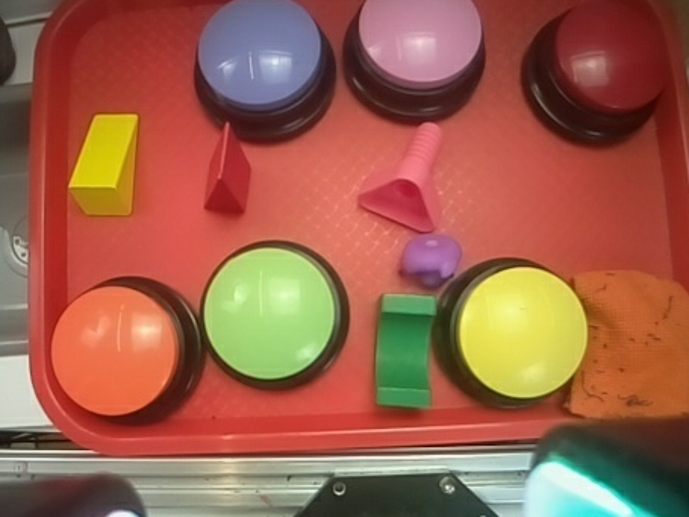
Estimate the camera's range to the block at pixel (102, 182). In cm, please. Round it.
Roughly 29cm from the viewpoint.
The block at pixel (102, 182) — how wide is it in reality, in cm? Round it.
I'd estimate 3cm.
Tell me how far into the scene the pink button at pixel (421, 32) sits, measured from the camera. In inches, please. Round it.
I'd estimate 11in.
